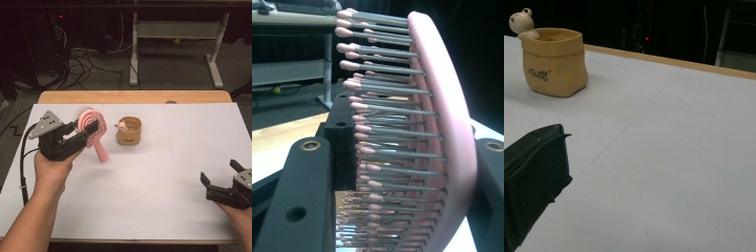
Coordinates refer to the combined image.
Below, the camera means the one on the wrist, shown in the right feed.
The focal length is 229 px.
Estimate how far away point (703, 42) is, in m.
1.672
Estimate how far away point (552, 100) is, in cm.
30.8
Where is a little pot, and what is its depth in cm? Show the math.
Location: (553, 63)
Edges: (523, 65), (583, 60)
Apparent size = sqrt((583 - 523)^2 + (65 - 60)^2) = 60 px
Physical size ≈ 7.9 cm
Depth = focal length * physical size / apparent size = 229 * 7.9 / 60 = 30.2 cm
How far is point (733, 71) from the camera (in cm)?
47.5
